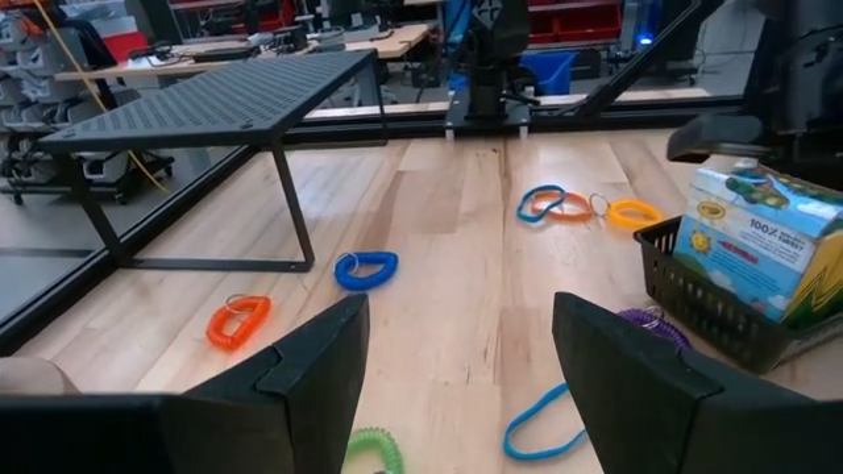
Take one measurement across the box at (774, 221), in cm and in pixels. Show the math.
Physical size ~ 7.3 cm
Edges: (747, 303), (789, 177)
Apparent size = sqrt((789 - 747)**2 + (303 - 177)**2) = 133 px
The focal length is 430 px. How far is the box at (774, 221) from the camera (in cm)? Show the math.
Distance = focal length * physical size / apparent size = 430 * 7.3 / 133 = 23.6 cm
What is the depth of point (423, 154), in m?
0.604
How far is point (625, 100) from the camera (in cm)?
64.7
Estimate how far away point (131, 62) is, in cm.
205.8
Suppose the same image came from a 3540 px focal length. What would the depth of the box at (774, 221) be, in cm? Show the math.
Distance = focal length * physical size / apparent size = 3540 * 7.3 / 133 = 194.3 cm
